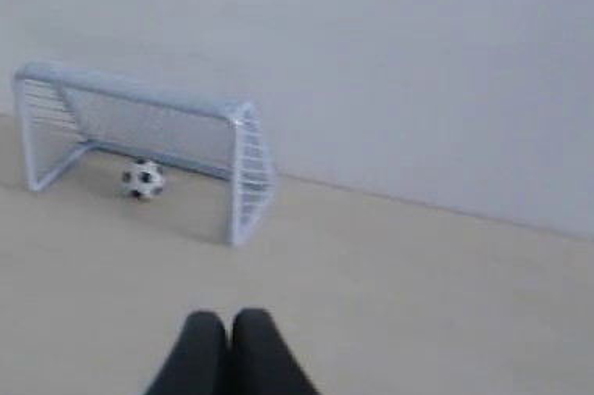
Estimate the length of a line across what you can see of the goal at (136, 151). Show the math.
Actual size ≈ 22.8 cm
Opposite edges: (20, 128), (274, 180)
Size in the image = sqrt((274 - 20)^2 + (180 - 128)^2) = 259 px
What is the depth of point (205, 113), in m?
0.572
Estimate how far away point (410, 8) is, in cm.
57.4
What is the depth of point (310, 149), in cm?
68.1
